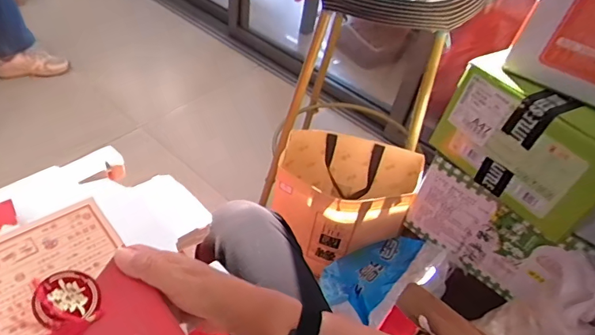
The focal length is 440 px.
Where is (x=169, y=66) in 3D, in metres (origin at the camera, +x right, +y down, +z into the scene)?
(-0.481, -0.375, 1.637)

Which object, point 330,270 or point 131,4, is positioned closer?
point 330,270

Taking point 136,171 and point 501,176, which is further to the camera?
point 136,171

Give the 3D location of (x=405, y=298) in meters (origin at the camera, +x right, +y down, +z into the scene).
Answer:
(0.164, 0.202, 0.683)

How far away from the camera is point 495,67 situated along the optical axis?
2.217 feet

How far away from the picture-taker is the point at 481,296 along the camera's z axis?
2.956 ft

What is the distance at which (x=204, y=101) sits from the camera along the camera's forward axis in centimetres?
158.3

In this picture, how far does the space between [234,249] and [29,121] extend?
1.161 metres

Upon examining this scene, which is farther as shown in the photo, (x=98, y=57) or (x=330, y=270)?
(x=98, y=57)

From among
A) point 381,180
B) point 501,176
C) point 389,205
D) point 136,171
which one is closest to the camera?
point 501,176

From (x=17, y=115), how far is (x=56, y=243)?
4.158 feet

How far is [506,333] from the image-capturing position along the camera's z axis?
724 millimetres

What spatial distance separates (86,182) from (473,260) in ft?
2.189

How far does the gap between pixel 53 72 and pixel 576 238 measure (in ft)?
5.227

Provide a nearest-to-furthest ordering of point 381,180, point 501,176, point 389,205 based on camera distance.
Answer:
point 501,176 → point 389,205 → point 381,180

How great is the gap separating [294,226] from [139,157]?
63.5 centimetres

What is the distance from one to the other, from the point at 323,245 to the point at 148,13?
1348 millimetres

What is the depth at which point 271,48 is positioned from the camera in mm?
1715

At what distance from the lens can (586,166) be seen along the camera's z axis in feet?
1.909

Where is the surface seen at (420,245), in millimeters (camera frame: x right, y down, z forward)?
(238, 153, 872)

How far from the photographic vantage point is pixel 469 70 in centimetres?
69.2

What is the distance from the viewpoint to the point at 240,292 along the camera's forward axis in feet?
1.317

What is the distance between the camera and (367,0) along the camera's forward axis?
0.799 metres
